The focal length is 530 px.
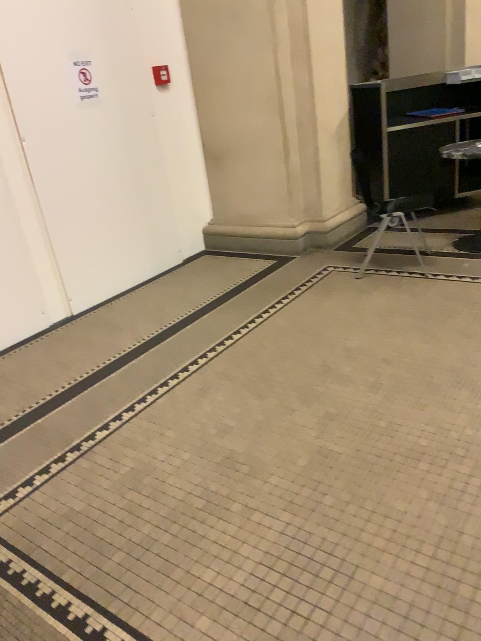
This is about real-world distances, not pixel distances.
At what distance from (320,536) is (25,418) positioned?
162cm

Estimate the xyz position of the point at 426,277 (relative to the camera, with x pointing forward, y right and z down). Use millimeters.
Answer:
(3531, 1239, -236)

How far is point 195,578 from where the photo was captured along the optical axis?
63.1 inches

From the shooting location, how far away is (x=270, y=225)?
4.54 m

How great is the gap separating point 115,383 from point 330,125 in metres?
2.87

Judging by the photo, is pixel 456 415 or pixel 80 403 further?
pixel 80 403

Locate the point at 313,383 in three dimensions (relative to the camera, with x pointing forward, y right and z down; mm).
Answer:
(2531, 351, 332)

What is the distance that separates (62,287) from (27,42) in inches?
62.0

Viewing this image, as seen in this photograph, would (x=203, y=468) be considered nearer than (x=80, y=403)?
Yes

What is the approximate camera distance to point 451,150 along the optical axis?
181 inches

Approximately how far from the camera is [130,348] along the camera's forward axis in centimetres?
318

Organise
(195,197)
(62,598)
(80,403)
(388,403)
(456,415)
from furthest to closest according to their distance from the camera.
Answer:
(195,197) > (80,403) > (388,403) > (456,415) > (62,598)

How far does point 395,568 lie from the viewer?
154 cm

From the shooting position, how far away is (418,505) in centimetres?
174

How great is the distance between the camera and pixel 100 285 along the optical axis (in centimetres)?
403

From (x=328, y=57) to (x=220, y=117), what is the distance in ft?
3.21

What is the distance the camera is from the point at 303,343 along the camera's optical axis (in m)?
2.92

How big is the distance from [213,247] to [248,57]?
5.24 ft

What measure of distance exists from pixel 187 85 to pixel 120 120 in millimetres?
833

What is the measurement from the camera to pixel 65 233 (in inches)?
146

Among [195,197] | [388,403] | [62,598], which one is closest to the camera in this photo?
[62,598]

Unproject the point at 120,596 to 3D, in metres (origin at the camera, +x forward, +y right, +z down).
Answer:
(1.58, -0.35, 0.84)

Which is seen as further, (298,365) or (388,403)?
(298,365)
